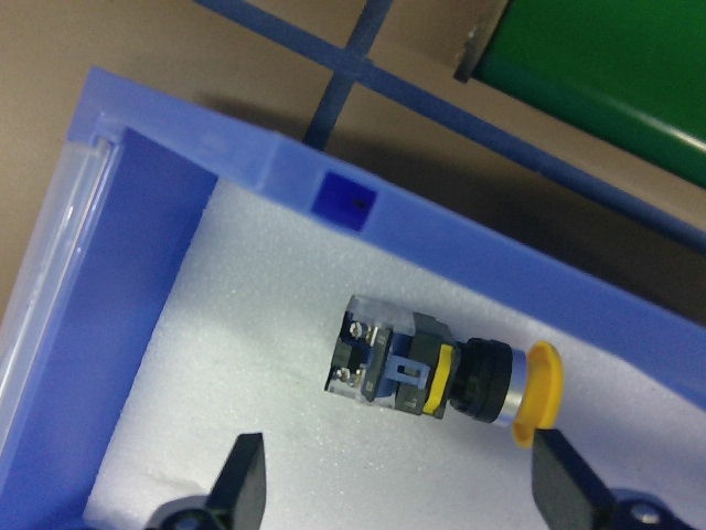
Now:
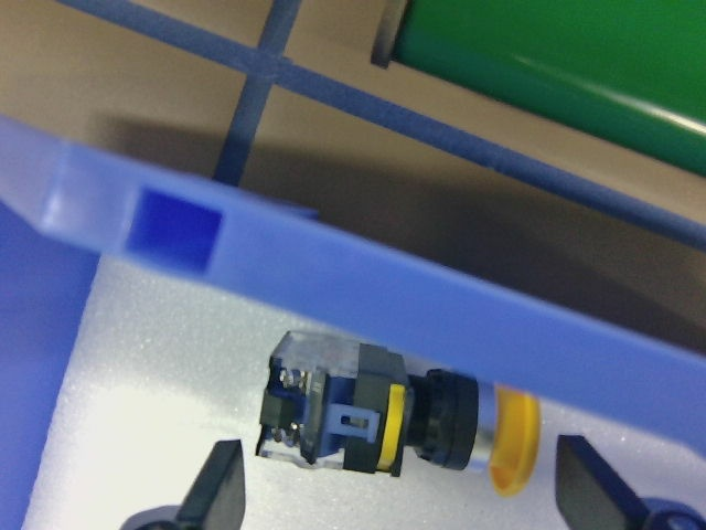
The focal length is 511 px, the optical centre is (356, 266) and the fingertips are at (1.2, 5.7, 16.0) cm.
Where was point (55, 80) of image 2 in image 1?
[168, 60]
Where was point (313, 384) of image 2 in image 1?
[378, 337]
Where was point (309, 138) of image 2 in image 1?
[382, 131]
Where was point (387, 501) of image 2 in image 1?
[420, 447]
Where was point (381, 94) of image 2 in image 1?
[450, 100]
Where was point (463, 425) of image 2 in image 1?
[497, 385]
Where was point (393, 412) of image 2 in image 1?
[441, 367]
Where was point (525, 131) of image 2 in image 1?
[573, 144]
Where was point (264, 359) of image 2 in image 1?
[330, 316]
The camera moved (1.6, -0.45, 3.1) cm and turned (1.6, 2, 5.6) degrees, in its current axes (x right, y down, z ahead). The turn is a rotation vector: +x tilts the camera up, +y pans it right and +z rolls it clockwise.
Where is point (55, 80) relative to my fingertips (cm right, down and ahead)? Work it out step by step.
In image 1: (168, 60)
Lens distortion: small
Without the rotation = (168, 60) rotated by (-1.6, -2, -5.6) degrees = (131, 94)
Parallax in x = 131 - 55 = 76 px
Pixels from centre = 131 - 356 = -225 px
Depth = (focal length * move right - pixels from centre * move ahead) / parallax = (511 * 1.6 - (-225) * 3.1) / 76 = (817.6 - (-697.5)) / 76 = 1515.1 / 76 = 19.9 cm
Right of the camera = (x - centre x) * depth / focal length = (55 - 356) * 19.9 / 511 = -11.7 cm
Down from the camera = (y - centre y) * depth / focal length = (80 - 266) * 19.9 / 511 = -7.2 cm
Offset = (right, down, depth) - fingertips = (-11.7, -7.2, 19.9) - (1.2, 5.7, 16.0) = (-12.9, -12.9, 3.9) cm
Is that point where the fingertips would close? no
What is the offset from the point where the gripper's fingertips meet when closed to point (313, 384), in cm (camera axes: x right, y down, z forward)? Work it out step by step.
In image 1: (378, 337)
Lens distortion: small
Without the rotation = (378, 337) rotated by (-1.6, -2, -5.6) degrees = (368, 350)
Parallax in x = 368 - 313 = 55 px
Pixels from centre = 368 - 356 = 12 px
Depth = (focal length * move right - pixels from centre * move ahead) / parallax = (511 * 1.6 - 12 * 3.1) / 55 = (817.6 - 37.2) / 55 = 780.4 / 55 = 14.2 cm
Right of the camera = (x - centre x) * depth / focal length = (313 - 356) * 14.2 / 511 = -1.2 cm
Down from the camera = (y - centre y) * depth / focal length = (384 - 266) * 14.2 / 511 = 3.3 cm
Offset = (right, down, depth) - fingertips = (-1.2, 3.3, 14.2) - (1.2, 5.7, 16.0) = (-2.4, -2.4, -1.8) cm
Is that point where the fingertips would close? no
